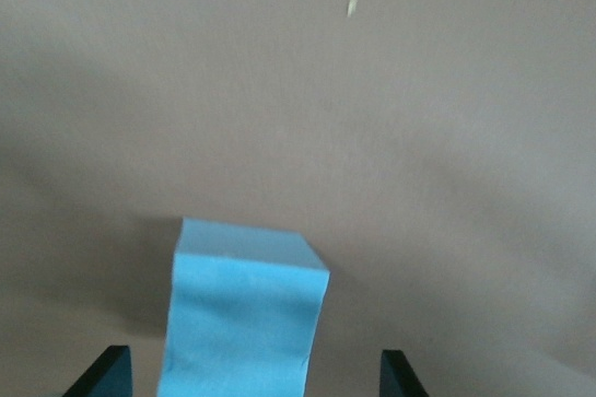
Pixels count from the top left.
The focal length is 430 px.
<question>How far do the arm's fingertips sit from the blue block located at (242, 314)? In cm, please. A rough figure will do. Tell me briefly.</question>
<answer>The blue block located at (242, 314) sits 3 cm from the gripper's fingertips.</answer>
